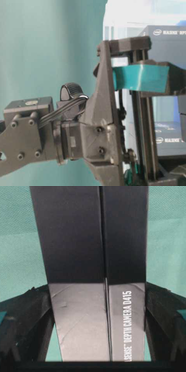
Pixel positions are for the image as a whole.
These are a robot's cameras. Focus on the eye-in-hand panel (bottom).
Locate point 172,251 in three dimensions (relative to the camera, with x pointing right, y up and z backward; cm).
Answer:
(7.4, 2.6, -22.9)

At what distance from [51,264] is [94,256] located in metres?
0.02

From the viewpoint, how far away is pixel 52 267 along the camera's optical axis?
0.12 metres

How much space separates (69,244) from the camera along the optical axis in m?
0.12

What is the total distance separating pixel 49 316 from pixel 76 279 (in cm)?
3.4

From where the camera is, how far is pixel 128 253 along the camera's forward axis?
119mm

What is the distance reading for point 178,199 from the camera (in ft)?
0.66

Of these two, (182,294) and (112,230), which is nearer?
(112,230)

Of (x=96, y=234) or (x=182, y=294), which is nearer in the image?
(x=96, y=234)

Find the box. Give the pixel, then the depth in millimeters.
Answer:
(88,244), 116 millimeters

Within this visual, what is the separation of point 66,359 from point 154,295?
0.212ft

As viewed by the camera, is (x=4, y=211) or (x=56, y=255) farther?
(x=4, y=211)

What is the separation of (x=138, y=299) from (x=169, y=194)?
0.364 ft

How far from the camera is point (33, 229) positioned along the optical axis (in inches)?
8.12

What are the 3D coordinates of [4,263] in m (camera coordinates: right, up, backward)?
(-0.079, 0.014, -0.221)

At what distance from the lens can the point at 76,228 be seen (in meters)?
0.11

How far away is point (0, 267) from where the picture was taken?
0.22m

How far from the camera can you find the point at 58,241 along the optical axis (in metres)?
0.12
